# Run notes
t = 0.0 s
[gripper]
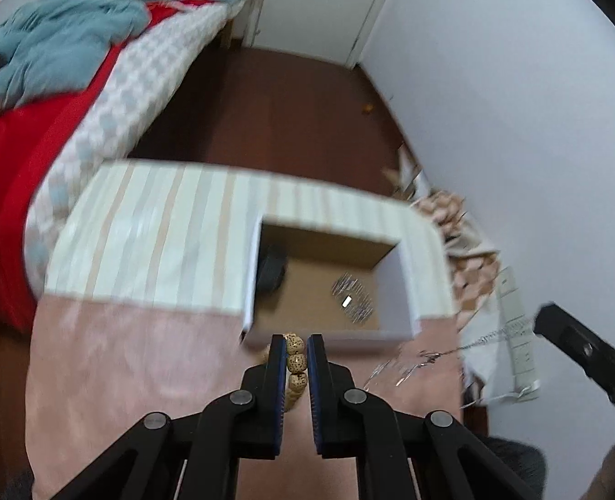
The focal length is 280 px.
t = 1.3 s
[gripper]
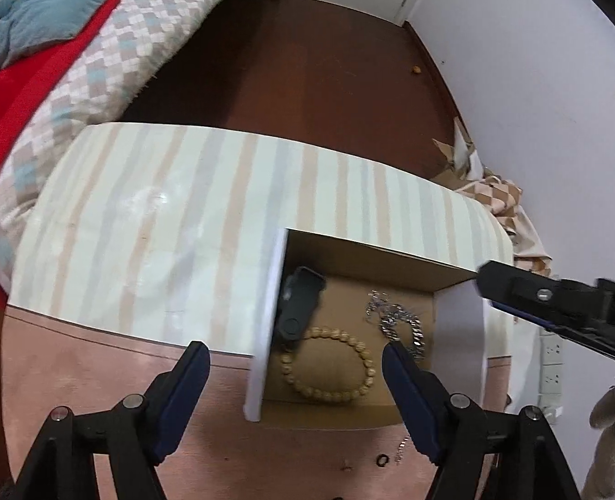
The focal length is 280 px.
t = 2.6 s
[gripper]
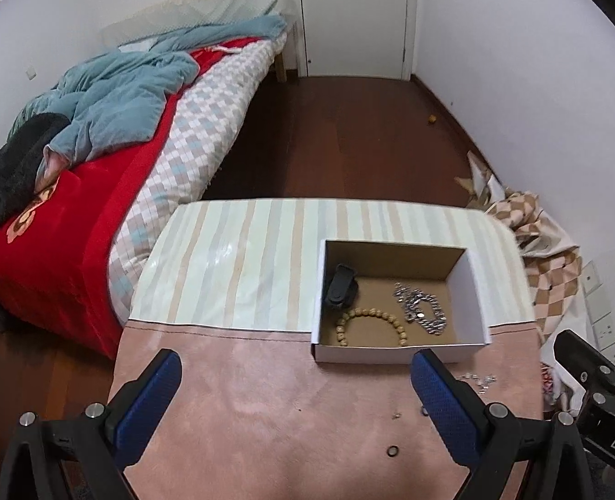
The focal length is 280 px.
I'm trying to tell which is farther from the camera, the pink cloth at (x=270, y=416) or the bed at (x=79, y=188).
The bed.
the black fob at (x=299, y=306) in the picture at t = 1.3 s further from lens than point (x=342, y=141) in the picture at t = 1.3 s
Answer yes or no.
No.
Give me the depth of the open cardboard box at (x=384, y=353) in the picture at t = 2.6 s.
9.8 inches.
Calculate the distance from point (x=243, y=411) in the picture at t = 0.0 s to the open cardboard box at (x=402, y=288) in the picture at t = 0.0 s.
10.9 inches.
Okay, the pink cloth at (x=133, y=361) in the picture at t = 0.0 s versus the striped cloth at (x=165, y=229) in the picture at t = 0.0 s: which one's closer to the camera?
The pink cloth.
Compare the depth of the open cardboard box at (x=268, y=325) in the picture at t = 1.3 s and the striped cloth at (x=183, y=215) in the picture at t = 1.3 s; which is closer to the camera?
The open cardboard box.
